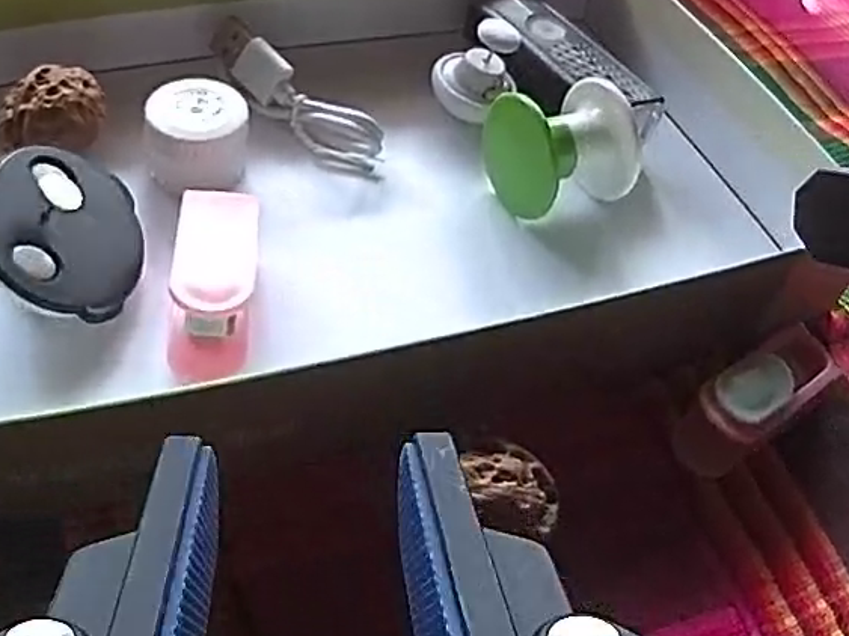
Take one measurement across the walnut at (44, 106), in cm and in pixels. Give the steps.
Actual size: about 2.7 cm
Edges: (2, 106), (106, 108)
Apparent size = sqrt((106 - 2)^2 + (108 - 106)^2) = 104 px
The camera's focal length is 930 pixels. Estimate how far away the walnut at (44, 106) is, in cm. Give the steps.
Distance = focal length * actual size / apparent size = 930 * 2.7 / 104 = 24.1 cm
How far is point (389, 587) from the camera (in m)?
0.17
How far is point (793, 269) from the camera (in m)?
0.20
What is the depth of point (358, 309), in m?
0.22
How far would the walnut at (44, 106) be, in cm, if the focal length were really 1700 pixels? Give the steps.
Distance = focal length * actual size / apparent size = 1700 * 2.7 / 104 = 44.1 cm
